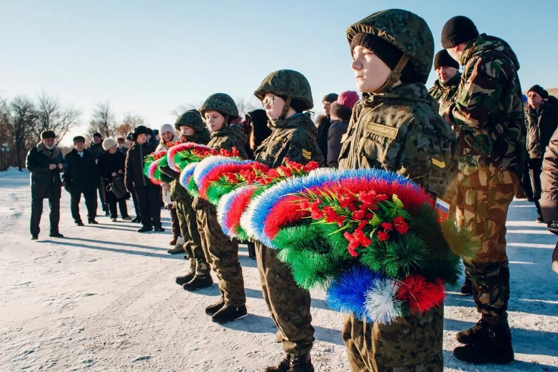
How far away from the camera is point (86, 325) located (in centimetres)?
383

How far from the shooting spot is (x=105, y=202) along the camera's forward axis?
11695 millimetres

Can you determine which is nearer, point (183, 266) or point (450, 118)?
point (450, 118)

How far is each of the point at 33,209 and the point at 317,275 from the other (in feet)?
29.0

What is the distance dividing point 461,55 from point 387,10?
1459 millimetres

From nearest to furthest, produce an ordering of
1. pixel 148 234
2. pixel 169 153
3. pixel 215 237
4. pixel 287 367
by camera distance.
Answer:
pixel 287 367
pixel 215 237
pixel 169 153
pixel 148 234

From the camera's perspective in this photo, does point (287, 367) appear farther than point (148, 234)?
No

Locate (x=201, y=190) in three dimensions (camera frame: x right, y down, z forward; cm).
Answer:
(-63, 4, 307)

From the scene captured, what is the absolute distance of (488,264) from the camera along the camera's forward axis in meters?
2.87

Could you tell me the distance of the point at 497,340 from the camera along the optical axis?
2828 millimetres

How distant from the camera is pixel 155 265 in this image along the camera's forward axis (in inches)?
239

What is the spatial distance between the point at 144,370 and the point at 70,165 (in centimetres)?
862

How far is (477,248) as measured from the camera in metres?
1.33

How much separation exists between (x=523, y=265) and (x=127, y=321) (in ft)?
16.3

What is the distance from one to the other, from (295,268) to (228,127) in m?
3.40

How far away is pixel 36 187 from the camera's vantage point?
27.9 ft

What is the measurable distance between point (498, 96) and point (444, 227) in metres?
2.01

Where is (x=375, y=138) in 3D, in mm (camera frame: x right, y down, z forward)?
(465, -228, 1831)

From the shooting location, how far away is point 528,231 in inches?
273

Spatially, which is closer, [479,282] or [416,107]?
[416,107]

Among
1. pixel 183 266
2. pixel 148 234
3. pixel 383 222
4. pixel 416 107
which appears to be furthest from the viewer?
pixel 148 234

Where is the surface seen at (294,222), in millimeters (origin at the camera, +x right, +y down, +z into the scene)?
(63, 150, 1540)

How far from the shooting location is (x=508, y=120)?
9.55ft
